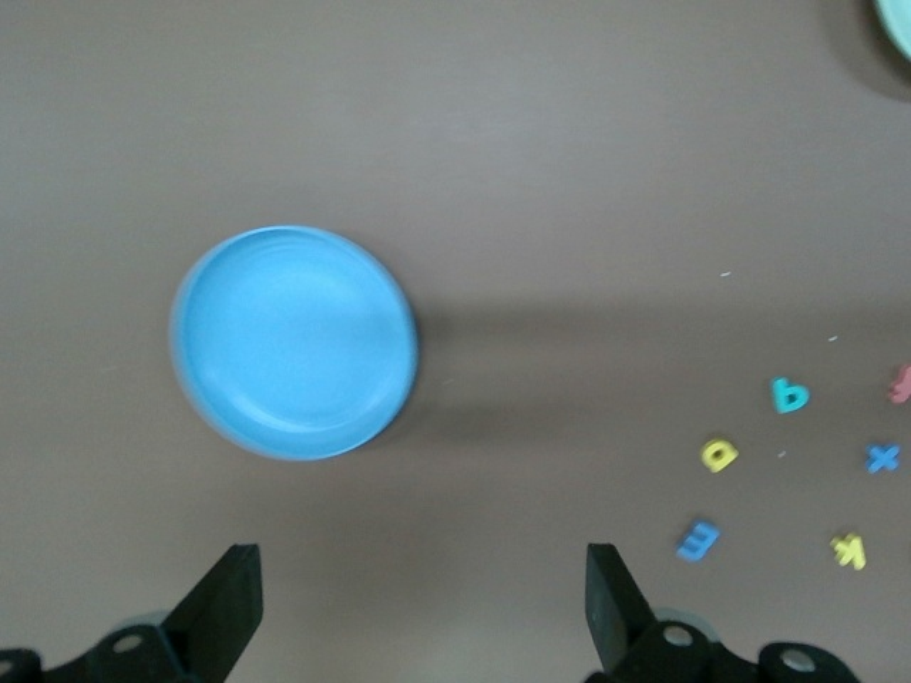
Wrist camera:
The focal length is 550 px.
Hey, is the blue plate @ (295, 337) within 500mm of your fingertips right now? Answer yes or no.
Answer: yes
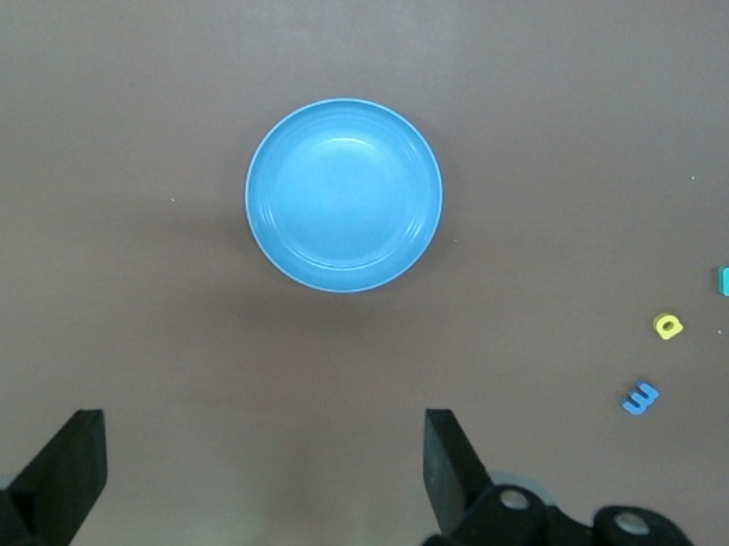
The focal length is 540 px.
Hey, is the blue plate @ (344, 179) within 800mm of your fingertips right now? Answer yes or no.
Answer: yes
